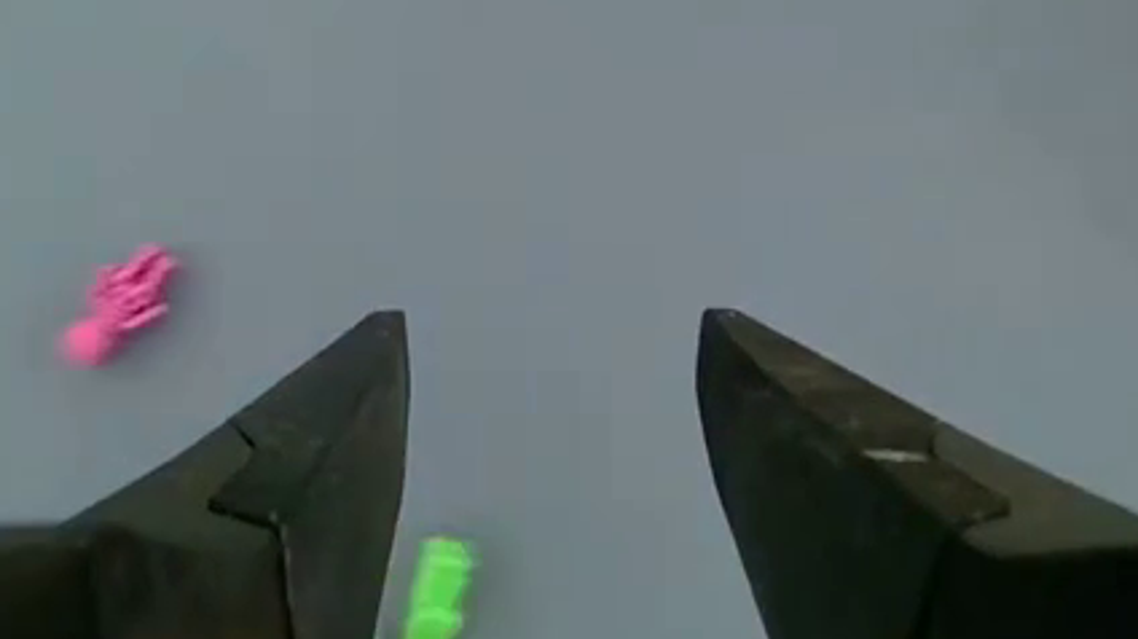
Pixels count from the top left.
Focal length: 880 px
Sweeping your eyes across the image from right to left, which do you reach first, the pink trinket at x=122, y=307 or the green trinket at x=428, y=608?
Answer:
the green trinket
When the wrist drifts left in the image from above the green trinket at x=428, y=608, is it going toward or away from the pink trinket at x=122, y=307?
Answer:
toward
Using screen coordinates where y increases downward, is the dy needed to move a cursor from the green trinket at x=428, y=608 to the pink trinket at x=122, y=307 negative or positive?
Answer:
negative
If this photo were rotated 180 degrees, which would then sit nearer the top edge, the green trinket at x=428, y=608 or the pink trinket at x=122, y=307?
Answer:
the green trinket
